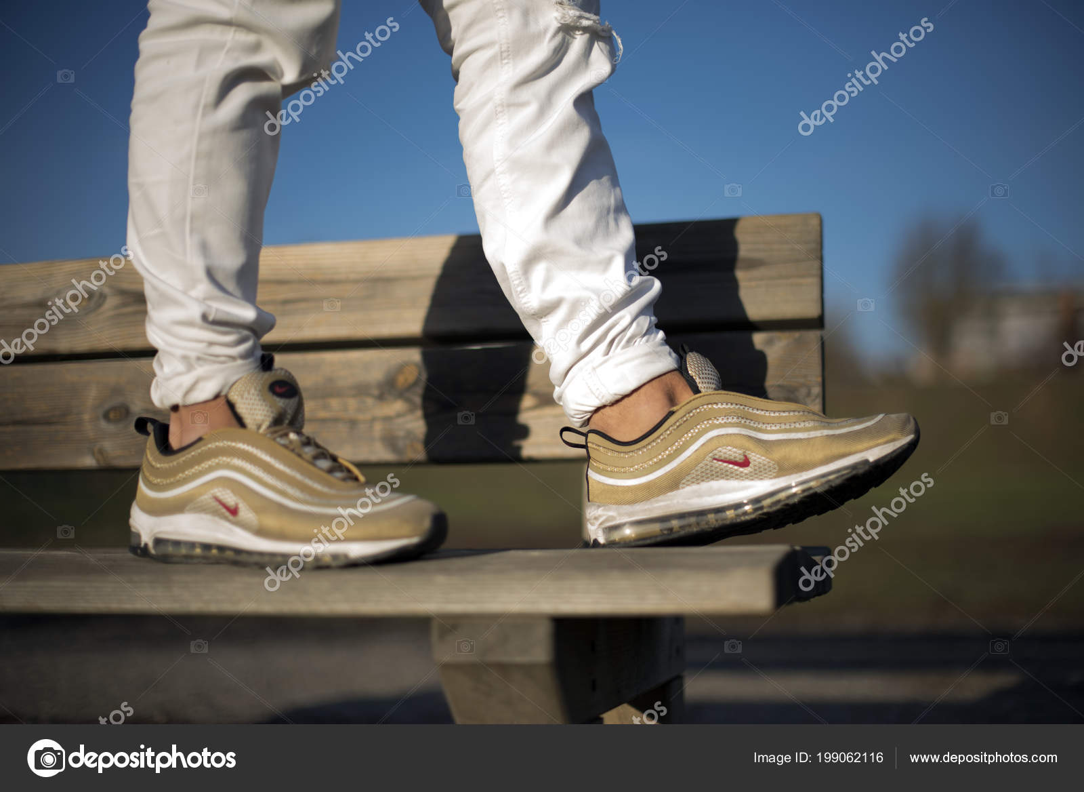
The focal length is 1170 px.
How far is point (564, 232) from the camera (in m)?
0.98
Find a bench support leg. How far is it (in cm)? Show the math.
Position in the image: (559, 668)
Opposite edges: (440, 668), (683, 668)
Span in the image = 683 - 440 = 243 px
Actual span ≈ 19.1 cm
Depth = focal length × actual span / span in the image = 1170 × 19.1 / 243 = 92.0 cm
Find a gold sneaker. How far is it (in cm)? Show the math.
Position in the image: (731, 468)
Opposite edges: (588, 487), (916, 439)
Span in the image = √((916 - 588)² + (487 - 439)²) = 331 px
Actual span ≈ 27.5 cm
Depth = focal length × actual span / span in the image = 1170 × 27.5 / 331 = 97.2 cm
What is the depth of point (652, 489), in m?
0.99
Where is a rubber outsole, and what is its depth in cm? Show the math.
Position in the image: (767, 512)
Opposite edges: (585, 545), (916, 447)
Span in the image = √((916 - 585)² + (545 - 447)²) = 345 px
Actual span ≈ 28.4 cm
Depth = focal length × actual span / span in the image = 1170 × 28.4 / 345 = 96.3 cm
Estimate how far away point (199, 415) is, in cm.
103.1
